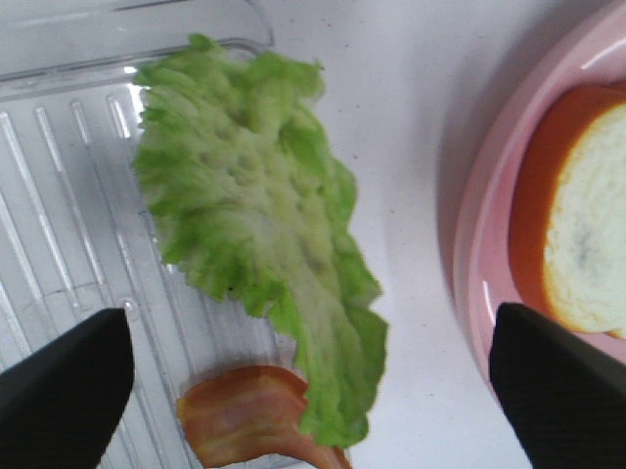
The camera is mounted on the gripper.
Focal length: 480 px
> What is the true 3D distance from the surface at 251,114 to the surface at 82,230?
Roughly 91 mm
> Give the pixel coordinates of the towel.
Towel not found
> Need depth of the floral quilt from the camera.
Can't see any floral quilt
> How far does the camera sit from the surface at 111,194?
Roughly 167 mm
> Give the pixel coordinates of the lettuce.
259,253
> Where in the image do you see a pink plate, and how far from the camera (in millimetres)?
480,283, 189 mm
